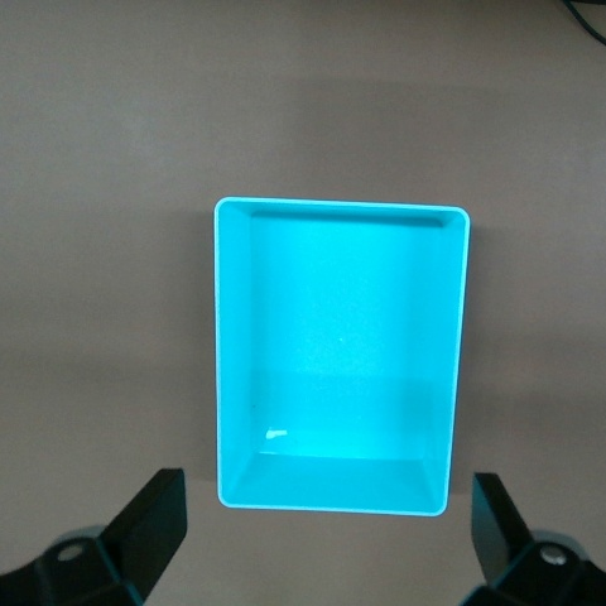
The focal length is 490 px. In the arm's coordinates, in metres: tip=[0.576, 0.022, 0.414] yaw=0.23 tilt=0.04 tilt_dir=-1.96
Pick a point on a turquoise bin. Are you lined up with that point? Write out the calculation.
Turquoise bin: pixel (341, 293)
Going straight down, the gripper lands at: (360, 303)
Offset right in the picture ≈ -0.023 m
Offset up in the picture ≈ 0.013 m
Picture right, in the arm's axes = (cos(yaw), sin(yaw)) = (cos(0.23), sin(0.23)) = (0.974, 0.228)
Picture up, in the arm's axes = (-sin(yaw), cos(yaw)) = (-0.228, 0.974)
Move = offset right × picture right + offset up × picture up = -0.023 × (0.974, 0.228) + 0.013 × (-0.228, 0.974) = (-0.025, 0.007) m
Target = tip + move = (0.576, 0.022) + (-0.025, 0.007) = (0.551, 0.029) m
Distance to move = √((-0.025)² + 0.007²) = 0.026 m
Lined up (within 0.02 m)? 0.026 ≥ 0.02, so no
